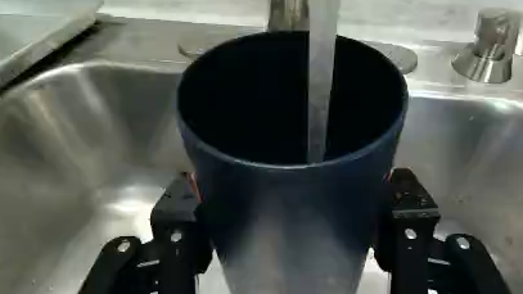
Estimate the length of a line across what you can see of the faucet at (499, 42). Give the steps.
Actual size ≈ 6.9 cm
Opposite edges: (478, 81), (516, 12)
Size in the image = √((516 − 478)² + (81 − 12)²) = 79 px
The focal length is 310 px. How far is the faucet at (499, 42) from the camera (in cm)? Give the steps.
Distance from the camera = focal length × actual size / size in the image = 310 × 6.9 / 79 = 27.1 cm
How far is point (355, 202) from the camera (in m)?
0.084
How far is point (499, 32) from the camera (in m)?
0.268
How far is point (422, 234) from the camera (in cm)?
12.4
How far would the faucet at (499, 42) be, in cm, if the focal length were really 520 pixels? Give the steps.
Distance from the camera = focal length × actual size / size in the image = 520 × 6.9 / 79 = 45.4 cm
